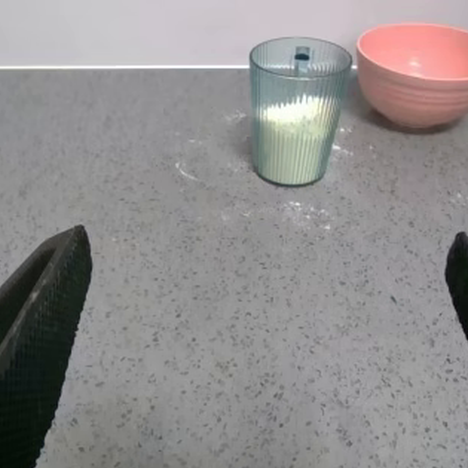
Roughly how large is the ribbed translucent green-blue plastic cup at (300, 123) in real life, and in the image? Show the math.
True size ≈ 12.6 cm
Endpoints: (300, 37), (300, 184)
Size in pixels = 184 − 37 = 147 px
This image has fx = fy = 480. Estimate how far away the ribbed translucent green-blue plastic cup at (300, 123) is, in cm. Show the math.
Depth = focal length × true size ÷ size in pixels = 480 × 12.6 ÷ 147 = 41.1 cm
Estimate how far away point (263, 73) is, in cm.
38.3
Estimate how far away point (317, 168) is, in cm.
44.3
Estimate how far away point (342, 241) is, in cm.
39.6
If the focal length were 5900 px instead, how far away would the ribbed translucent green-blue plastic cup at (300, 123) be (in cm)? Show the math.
Depth = focal length × true size ÷ size in pixels = 5900 × 12.6 ÷ 147 = 505.7 cm
